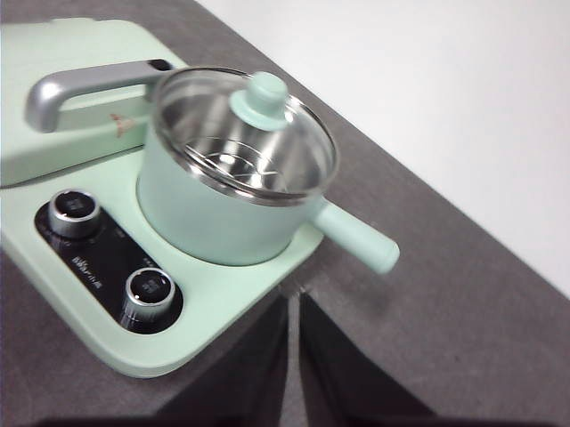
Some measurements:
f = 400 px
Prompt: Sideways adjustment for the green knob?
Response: Left 0.026 metres

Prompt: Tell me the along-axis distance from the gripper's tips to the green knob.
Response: 0.209 metres

